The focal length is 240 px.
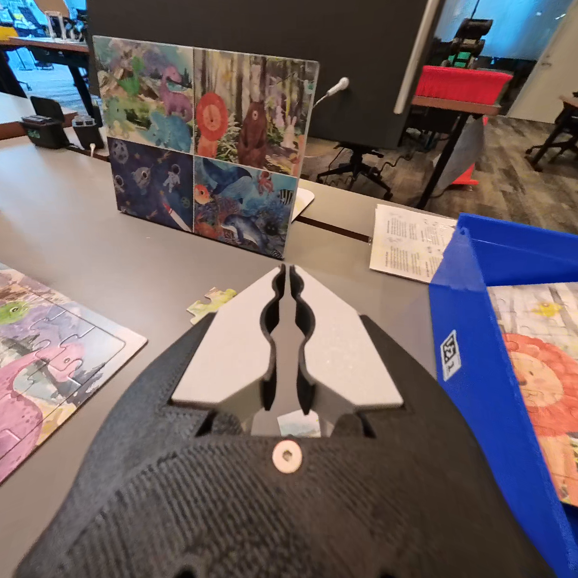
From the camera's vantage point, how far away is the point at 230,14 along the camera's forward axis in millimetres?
285

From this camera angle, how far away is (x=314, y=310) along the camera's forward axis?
9.7 centimetres

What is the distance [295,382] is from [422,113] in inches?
67.56

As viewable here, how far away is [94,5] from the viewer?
13.21 inches

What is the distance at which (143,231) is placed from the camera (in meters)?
0.382

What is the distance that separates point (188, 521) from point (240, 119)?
356 mm

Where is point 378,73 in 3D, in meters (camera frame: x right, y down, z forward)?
(0.098, -0.236, 0.265)

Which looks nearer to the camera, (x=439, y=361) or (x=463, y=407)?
(x=463, y=407)

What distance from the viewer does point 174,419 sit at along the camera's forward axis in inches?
2.37

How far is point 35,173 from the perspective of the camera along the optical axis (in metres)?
0.494

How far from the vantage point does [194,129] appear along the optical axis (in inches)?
12.53

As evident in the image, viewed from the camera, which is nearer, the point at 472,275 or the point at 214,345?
the point at 214,345

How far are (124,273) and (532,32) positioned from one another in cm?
733.9

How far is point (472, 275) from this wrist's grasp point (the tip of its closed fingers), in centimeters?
17.1

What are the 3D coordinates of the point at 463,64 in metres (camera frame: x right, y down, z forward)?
(1.086, -1.397, 1.507)

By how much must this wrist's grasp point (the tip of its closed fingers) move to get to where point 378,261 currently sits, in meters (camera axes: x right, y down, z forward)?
(0.136, -0.027, 0.216)

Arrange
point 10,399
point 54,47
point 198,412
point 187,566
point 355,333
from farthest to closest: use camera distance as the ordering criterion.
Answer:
point 54,47 > point 10,399 > point 355,333 > point 198,412 > point 187,566

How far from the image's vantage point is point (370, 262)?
371 millimetres

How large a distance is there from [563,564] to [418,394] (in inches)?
3.97

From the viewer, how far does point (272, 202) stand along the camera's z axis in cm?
32.3

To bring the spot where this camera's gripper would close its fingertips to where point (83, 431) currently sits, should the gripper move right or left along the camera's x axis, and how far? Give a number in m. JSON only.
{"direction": "left", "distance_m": 0.162}

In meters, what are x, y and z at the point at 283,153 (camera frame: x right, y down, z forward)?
(-0.006, -0.165, 0.295)

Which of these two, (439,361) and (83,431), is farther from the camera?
(439,361)

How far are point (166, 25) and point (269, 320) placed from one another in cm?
43.5

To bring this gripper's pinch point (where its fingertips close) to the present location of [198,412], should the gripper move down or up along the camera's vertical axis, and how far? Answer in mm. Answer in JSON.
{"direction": "down", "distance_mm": 46}

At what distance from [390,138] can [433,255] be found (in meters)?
0.198

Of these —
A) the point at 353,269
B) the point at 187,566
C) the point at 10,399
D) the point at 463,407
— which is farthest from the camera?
the point at 353,269
